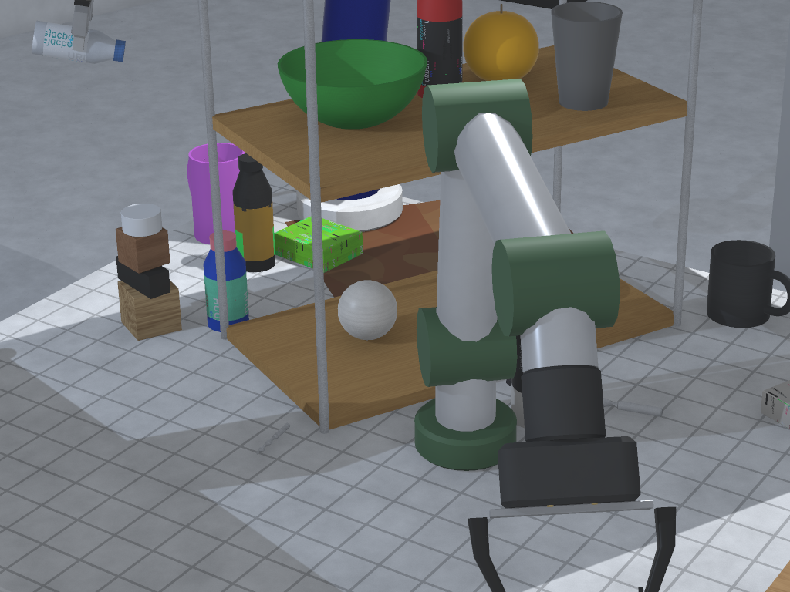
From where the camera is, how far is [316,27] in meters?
5.125

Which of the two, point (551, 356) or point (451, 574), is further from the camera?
point (451, 574)

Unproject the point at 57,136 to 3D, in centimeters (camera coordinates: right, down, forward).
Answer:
(-86.0, -40.8, 433.6)

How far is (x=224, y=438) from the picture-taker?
5.723ft

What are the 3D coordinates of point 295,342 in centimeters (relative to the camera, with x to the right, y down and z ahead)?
(-11.1, 5.2, 190.0)

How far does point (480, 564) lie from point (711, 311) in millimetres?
743

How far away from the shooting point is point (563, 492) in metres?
1.299

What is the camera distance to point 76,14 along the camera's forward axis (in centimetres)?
230.3

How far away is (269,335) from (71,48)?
2.172ft

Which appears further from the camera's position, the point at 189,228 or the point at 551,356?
the point at 189,228

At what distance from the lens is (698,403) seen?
5.888ft

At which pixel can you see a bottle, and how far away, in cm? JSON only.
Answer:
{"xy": [232, 283], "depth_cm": 193.0}

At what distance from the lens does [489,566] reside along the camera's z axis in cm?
130.9

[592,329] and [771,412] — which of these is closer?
[592,329]

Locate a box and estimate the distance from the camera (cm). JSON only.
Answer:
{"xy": [334, 243], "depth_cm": 209.5}

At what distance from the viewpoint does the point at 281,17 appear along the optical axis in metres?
5.221

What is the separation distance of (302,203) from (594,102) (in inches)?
20.79

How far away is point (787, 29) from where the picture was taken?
503.5 cm

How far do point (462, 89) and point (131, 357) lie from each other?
1.947 ft
